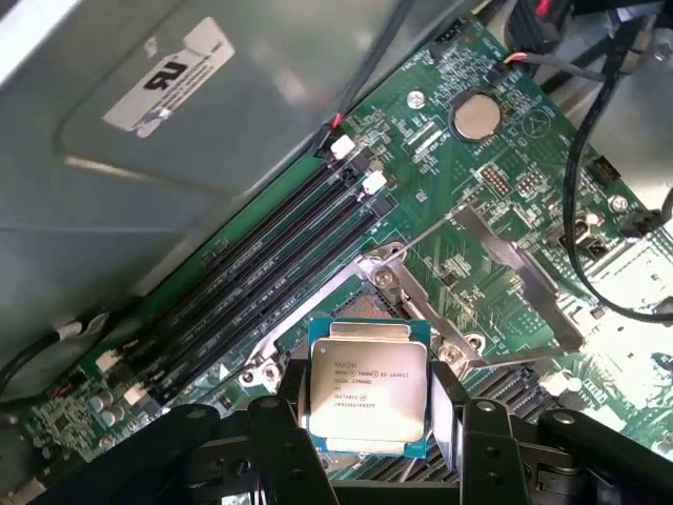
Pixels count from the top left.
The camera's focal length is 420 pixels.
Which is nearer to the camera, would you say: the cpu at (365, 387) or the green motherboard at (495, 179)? Pretty sure it's the cpu.
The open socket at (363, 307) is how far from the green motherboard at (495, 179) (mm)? Best guess: 85 millimeters.
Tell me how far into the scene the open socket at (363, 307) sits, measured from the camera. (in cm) Around 19.4 centimeters.
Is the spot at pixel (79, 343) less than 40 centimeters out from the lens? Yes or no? Yes
